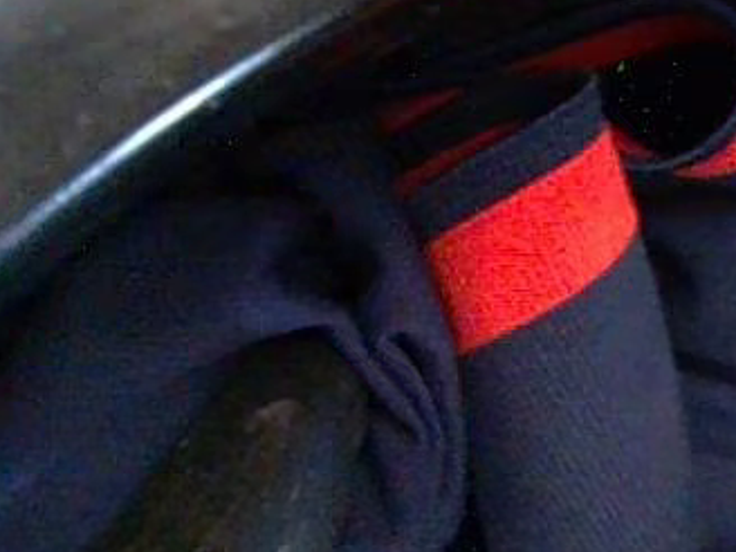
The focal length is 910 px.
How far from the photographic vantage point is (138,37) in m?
0.06

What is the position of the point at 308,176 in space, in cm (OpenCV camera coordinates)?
(-0.6, -1.0, 9.2)

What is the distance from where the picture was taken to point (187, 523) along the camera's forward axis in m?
0.07

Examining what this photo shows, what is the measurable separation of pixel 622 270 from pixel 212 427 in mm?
45

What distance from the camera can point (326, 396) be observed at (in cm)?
8.4

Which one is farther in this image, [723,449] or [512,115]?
[723,449]

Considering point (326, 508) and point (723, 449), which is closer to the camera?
point (326, 508)

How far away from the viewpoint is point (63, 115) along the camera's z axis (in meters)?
0.07

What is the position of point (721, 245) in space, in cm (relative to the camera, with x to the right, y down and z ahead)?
(5.2, -0.5, 12.8)

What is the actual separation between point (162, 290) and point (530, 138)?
1.56 inches

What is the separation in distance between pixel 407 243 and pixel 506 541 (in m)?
0.04

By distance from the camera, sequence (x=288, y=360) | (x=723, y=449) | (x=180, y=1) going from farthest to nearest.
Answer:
(x=723, y=449)
(x=288, y=360)
(x=180, y=1)

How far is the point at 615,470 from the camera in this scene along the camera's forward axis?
9.6cm

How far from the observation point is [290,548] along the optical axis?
7.1 cm

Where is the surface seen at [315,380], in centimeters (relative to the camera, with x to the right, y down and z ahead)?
(-0.5, 1.0, 8.5)

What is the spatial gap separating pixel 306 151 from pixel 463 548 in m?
0.05

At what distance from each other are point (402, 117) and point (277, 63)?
1.39 inches

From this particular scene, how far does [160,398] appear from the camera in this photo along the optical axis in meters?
0.09

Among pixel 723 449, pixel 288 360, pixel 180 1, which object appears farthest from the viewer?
pixel 723 449

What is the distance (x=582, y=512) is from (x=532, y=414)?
0.01m

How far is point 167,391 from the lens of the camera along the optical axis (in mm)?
86

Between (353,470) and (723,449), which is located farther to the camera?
(723,449)

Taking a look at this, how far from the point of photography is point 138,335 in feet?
0.28
